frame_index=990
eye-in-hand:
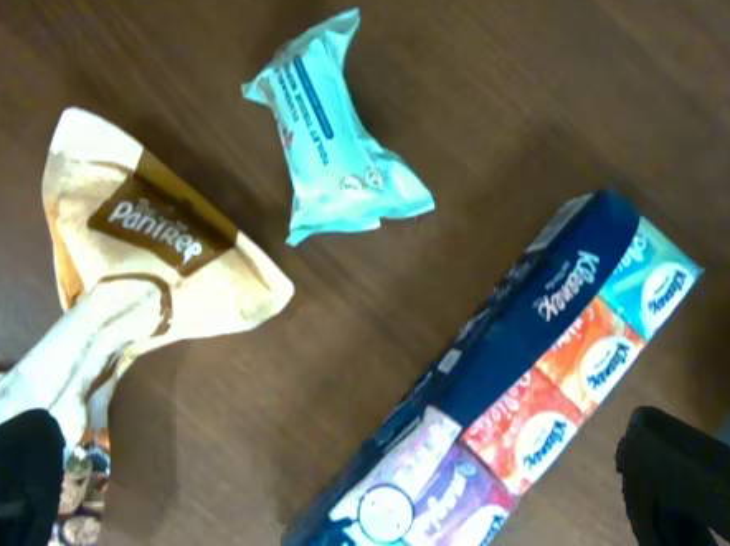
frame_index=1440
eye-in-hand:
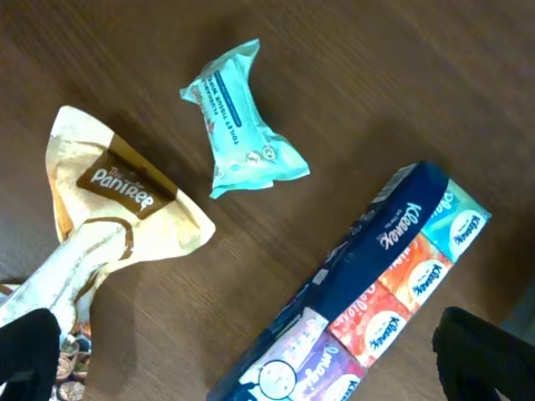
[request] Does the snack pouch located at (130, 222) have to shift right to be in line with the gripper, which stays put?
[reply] yep
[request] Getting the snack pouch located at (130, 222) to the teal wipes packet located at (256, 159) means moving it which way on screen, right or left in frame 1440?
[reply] right
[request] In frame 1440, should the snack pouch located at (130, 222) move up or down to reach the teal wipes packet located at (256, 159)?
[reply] up
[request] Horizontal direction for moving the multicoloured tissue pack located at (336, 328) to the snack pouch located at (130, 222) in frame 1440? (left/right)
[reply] left
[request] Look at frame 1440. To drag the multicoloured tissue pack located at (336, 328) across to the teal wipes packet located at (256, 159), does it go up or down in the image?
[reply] up
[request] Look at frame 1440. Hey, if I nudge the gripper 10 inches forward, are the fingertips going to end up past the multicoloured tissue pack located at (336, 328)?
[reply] yep
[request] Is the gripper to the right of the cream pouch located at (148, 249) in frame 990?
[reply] yep
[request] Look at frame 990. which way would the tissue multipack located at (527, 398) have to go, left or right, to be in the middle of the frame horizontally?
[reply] left
